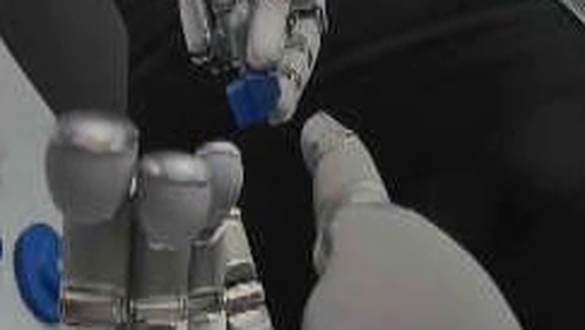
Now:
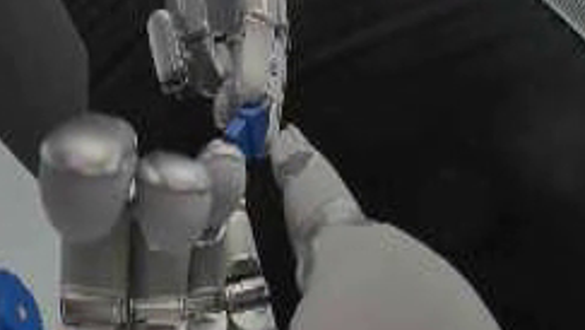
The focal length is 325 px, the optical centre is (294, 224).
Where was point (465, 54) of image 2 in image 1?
[500, 66]
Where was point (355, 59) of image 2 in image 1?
[390, 61]
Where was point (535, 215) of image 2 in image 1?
[561, 233]
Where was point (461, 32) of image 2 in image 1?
[496, 43]
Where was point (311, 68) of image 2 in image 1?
[346, 67]
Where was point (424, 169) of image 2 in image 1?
[453, 177]
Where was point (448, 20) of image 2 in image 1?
[484, 30]
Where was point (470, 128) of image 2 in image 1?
[501, 140]
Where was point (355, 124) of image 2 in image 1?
[387, 125]
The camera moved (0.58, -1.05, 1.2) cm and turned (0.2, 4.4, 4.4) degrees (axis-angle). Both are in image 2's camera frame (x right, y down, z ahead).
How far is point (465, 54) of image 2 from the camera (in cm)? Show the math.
Same point in image 1: (500, 66)
Lens distortion: too large to triangulate
Estimated depth ≈ 93.9 cm
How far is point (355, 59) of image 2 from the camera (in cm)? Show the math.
Same point in image 1: (390, 61)
Lens distortion: too large to triangulate
Estimated depth ≈ 96.4 cm
